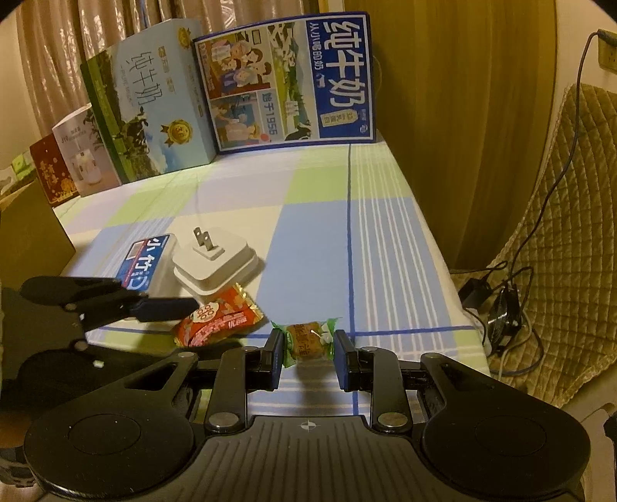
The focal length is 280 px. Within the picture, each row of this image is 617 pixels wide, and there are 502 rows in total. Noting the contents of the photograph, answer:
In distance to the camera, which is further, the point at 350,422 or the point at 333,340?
the point at 333,340

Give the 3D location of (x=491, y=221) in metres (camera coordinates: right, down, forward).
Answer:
(0.504, -0.125, 0.668)

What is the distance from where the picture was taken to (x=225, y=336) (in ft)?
0.661

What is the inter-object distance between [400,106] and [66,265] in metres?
0.642

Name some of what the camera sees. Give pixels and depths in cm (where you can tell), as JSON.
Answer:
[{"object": "green-wrapped brown candy", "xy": [307, 340], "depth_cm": 13.5}, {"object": "black cable", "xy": [508, 315]}]

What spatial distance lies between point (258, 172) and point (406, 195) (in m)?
0.216

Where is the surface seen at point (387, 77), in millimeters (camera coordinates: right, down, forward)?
(150, -358, 446)

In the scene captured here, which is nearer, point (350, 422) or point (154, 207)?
point (350, 422)

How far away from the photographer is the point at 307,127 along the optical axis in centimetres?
43.9

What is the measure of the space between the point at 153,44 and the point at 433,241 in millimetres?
485

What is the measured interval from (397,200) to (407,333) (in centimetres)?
17.4

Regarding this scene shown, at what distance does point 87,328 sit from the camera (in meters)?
0.148

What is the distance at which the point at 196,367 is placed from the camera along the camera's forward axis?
84 mm

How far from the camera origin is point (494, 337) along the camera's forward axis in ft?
1.512

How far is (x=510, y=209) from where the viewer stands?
63.8 centimetres

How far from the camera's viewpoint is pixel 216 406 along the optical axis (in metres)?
0.062

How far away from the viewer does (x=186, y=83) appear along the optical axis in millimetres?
358

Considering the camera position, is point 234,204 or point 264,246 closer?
point 264,246
